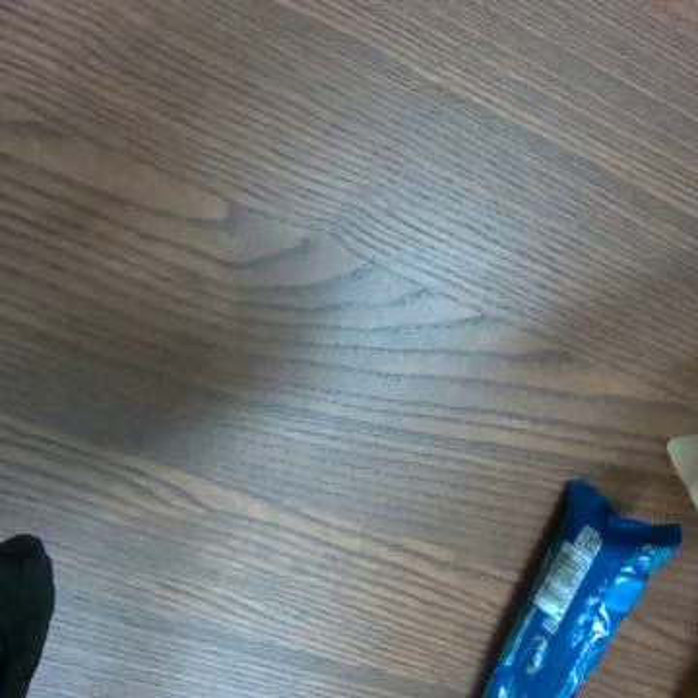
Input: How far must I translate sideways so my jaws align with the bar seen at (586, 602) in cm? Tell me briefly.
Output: 10.5 cm to the right, more or less.
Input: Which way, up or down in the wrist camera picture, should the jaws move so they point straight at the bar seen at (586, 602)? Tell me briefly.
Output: Down, in the camera frame.
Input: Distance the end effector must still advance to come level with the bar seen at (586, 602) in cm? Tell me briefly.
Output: 15.4 cm in the pointing direction.
